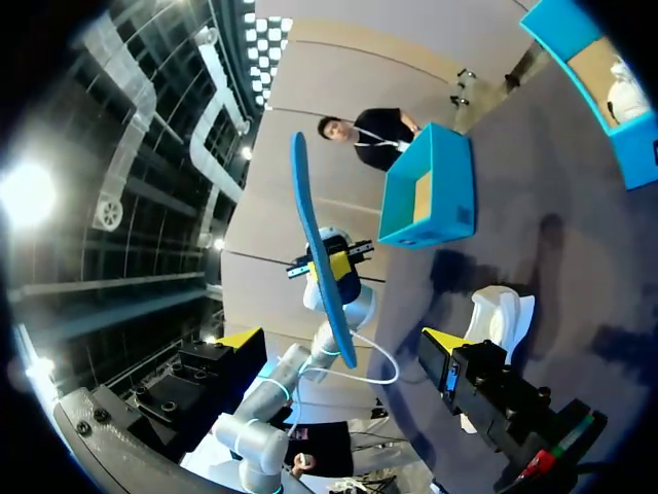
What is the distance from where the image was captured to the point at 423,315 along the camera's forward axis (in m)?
0.639

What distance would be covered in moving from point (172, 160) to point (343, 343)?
527.9cm

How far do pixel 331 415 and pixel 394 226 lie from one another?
2.076 metres

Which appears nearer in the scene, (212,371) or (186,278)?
(212,371)

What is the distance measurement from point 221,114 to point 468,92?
5390 mm

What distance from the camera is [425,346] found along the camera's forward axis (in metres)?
0.106

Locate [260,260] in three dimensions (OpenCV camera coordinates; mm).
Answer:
(-674, 63, 1669)

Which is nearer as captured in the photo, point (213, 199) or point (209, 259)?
point (213, 199)

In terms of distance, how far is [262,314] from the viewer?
1.844 metres

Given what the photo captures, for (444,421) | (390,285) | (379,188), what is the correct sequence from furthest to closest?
(379,188) → (390,285) → (444,421)

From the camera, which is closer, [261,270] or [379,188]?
[261,270]

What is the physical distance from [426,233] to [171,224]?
5.587m

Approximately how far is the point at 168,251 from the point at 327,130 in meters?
5.042

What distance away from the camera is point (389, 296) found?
3.128 feet

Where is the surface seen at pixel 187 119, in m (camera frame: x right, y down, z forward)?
(-3.411, -2.911, 3.125)

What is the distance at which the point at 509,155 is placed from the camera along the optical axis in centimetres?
35.2

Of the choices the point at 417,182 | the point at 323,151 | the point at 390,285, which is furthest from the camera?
the point at 323,151

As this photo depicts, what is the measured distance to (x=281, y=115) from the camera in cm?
168.8

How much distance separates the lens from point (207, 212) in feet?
16.439

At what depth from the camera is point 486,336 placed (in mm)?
320

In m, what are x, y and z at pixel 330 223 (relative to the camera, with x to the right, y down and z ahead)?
(-0.116, -0.258, 1.898)

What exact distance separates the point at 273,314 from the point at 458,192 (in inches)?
71.10

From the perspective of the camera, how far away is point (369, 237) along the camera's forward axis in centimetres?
194.8
